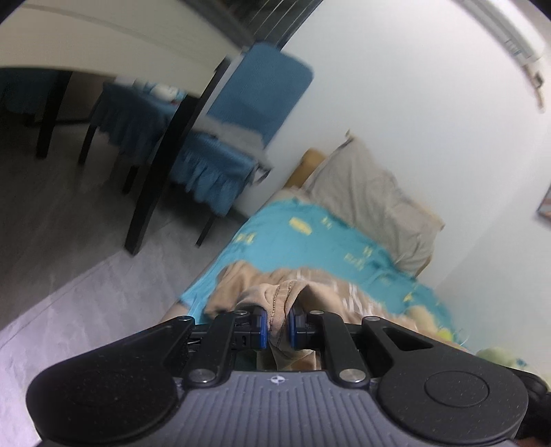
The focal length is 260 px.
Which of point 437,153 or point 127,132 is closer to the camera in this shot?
point 127,132

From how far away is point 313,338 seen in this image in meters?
0.099

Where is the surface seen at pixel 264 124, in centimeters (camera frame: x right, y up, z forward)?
(-6.6, 58.0, 119.4)

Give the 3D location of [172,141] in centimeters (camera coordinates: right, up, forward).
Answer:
(-29.1, 27.2, 62.7)

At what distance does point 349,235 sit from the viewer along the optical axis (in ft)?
3.101

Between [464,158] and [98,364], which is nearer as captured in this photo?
[98,364]

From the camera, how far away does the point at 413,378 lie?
0.177ft

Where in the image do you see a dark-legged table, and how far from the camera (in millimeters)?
[145,206], 731 millimeters

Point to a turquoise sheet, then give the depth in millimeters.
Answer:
(293,237), 655 millimeters

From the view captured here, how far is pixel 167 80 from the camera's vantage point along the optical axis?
0.417 meters

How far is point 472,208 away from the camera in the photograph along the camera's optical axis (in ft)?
3.830

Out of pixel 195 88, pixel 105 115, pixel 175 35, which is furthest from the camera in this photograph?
pixel 105 115

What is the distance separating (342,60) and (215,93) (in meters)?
0.684

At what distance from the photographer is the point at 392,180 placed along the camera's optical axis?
3.623ft

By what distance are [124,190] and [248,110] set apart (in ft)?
2.331

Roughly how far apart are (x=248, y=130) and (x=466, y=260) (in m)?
1.456

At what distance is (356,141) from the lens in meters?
1.057

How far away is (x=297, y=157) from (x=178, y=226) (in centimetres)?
67.0

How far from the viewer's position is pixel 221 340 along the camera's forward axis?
0.079 m

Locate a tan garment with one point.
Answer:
[310,292]
